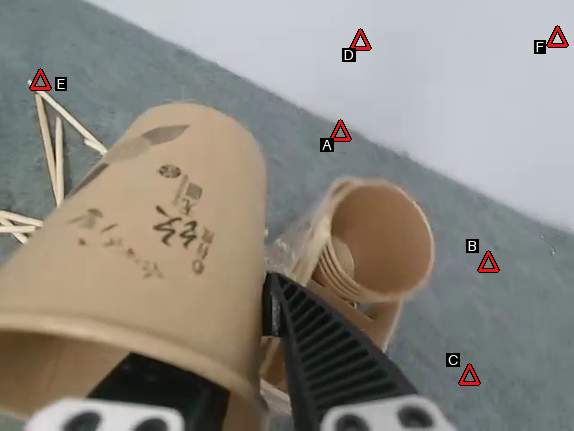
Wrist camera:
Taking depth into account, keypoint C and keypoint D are 15 in apart.
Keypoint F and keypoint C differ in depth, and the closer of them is keypoint F.
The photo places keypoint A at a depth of 21 in.
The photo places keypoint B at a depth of 20 in.
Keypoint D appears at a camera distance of 17 in.
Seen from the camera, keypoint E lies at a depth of 18 in.
